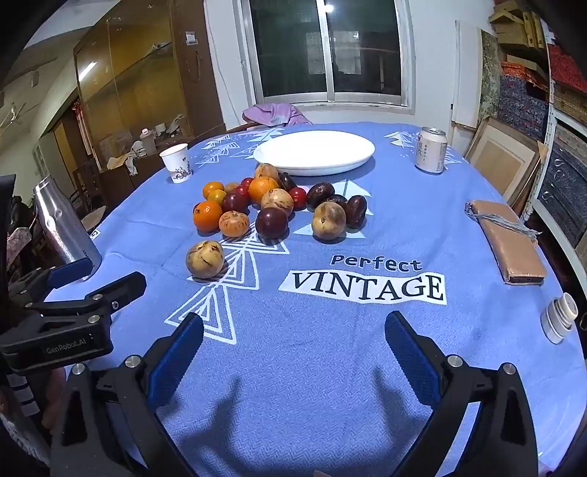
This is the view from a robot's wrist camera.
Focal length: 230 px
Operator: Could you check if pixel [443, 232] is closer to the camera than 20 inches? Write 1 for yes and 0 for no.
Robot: 1
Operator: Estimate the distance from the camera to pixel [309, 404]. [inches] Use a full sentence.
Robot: The camera sees pixel [309, 404] at a depth of 5.5 inches.
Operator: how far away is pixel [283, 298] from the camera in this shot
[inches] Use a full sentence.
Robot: The camera's distance to pixel [283, 298] comes out to 8.4 inches.
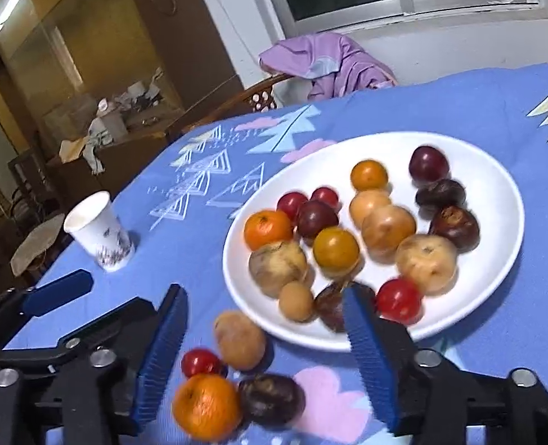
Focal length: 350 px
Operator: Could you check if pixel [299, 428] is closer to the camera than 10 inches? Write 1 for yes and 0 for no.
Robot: 1
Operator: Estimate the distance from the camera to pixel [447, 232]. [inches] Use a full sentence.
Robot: The camera sees pixel [447, 232] at a depth of 9.3 inches.
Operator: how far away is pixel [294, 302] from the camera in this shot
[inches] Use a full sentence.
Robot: The camera's distance to pixel [294, 302] comes out to 9.3 inches.
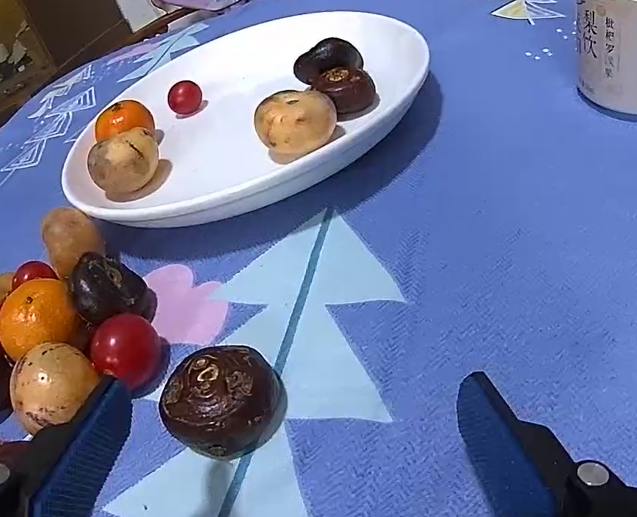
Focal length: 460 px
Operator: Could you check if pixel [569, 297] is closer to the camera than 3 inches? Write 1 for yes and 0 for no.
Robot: 0
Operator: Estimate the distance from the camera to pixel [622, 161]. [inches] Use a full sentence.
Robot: The camera sees pixel [622, 161] at a depth of 7.8 inches.
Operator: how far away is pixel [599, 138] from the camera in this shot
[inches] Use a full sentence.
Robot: The camera's distance to pixel [599, 138] comes out to 8.5 inches.
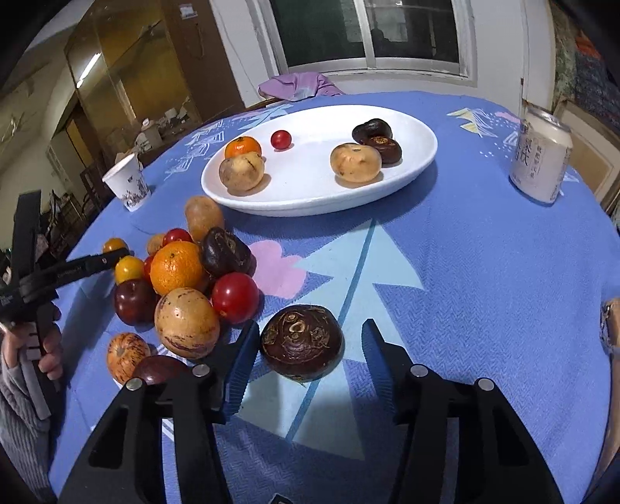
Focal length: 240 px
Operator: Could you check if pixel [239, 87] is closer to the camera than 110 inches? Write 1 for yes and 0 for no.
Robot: 1
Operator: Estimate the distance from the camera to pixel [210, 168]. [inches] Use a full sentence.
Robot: The camera sees pixel [210, 168] at a depth of 9.5 inches.
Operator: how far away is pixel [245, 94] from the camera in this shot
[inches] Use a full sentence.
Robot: The camera's distance to pixel [245, 94] comes out to 46.7 inches.
